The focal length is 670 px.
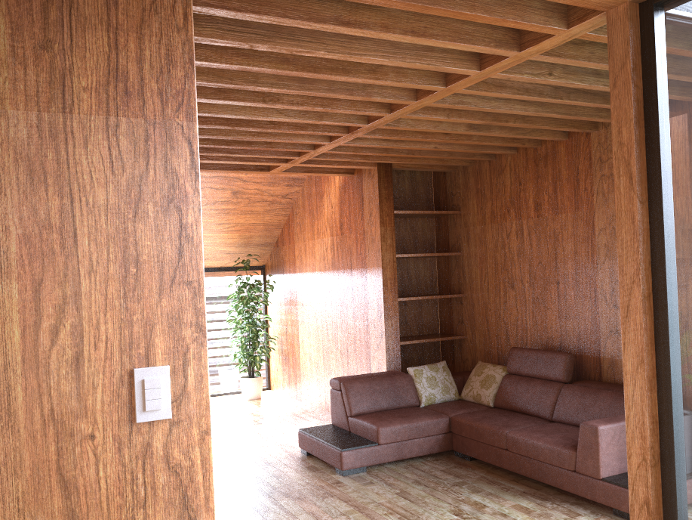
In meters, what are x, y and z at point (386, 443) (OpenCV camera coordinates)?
(0.29, 1.29, 4.70)

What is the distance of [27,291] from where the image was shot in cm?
147

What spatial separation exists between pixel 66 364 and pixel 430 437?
3.74 meters

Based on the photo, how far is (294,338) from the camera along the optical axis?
757 cm

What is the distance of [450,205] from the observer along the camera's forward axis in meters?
6.23

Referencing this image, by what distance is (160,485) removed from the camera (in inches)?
62.0

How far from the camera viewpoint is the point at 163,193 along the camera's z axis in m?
1.61

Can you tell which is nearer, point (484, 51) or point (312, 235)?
point (484, 51)

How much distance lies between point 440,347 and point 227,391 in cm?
300

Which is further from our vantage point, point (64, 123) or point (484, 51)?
point (484, 51)

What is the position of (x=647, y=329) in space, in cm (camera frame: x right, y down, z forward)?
(108, 25, 236)

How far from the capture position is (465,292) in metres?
6.04

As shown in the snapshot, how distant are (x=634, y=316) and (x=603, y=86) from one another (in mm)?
1601

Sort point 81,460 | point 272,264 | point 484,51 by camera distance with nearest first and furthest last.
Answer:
point 81,460 < point 484,51 < point 272,264

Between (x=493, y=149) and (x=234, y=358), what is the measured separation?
4.03 m

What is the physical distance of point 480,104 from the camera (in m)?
3.84

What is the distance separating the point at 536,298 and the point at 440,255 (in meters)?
1.06

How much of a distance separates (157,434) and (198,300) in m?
0.33

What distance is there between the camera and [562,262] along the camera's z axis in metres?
4.96

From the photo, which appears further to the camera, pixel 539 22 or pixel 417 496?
pixel 417 496

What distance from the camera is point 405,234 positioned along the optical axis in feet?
20.7

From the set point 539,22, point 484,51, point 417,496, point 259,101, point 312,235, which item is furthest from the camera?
point 312,235

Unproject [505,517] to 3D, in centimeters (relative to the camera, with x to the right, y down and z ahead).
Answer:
(88, 142, 365)
